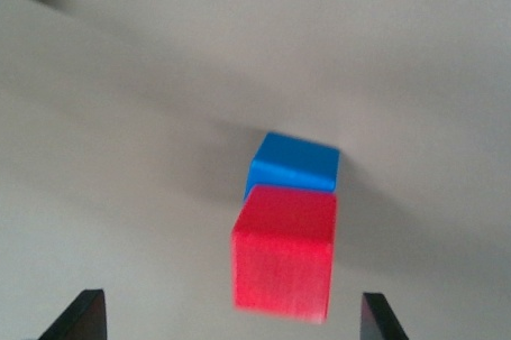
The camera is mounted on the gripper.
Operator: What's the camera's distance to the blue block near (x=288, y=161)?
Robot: about 25.5 cm
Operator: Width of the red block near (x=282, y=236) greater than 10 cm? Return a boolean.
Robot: false
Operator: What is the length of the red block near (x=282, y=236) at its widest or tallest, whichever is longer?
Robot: about 6.4 cm
